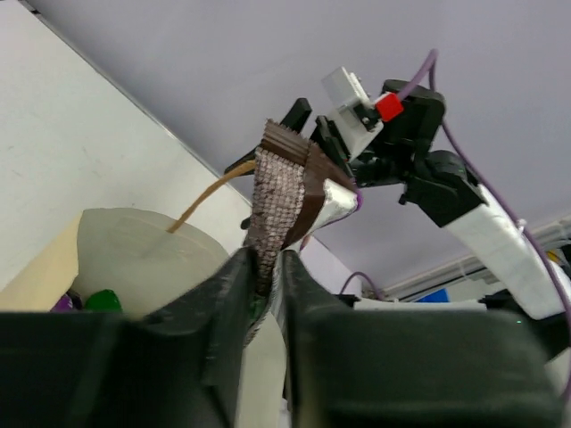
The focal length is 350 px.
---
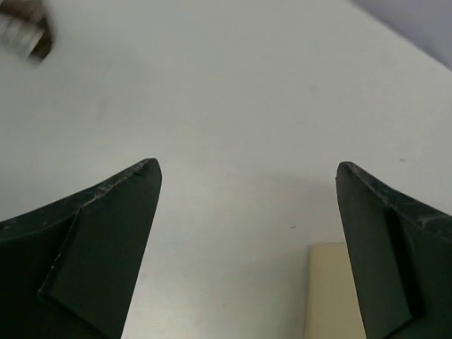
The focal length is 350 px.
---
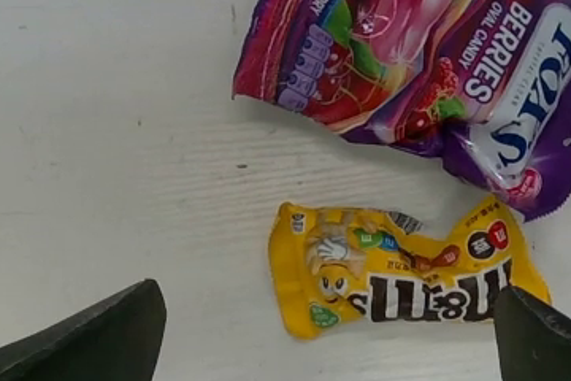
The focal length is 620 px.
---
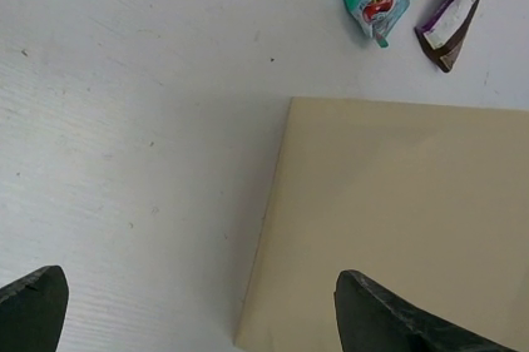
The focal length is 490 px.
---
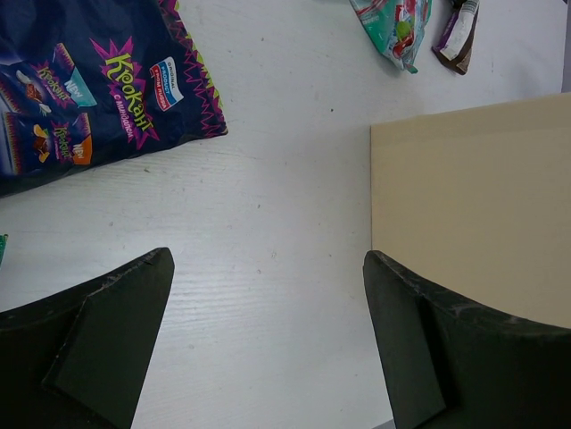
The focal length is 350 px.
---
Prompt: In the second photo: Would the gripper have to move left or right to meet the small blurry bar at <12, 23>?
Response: Left.

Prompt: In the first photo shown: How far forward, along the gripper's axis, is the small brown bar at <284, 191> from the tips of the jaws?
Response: Around 1.5cm.

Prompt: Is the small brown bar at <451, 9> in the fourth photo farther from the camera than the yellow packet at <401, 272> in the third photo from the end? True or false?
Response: True.

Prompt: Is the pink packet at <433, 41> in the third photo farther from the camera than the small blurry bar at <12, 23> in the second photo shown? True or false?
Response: False.

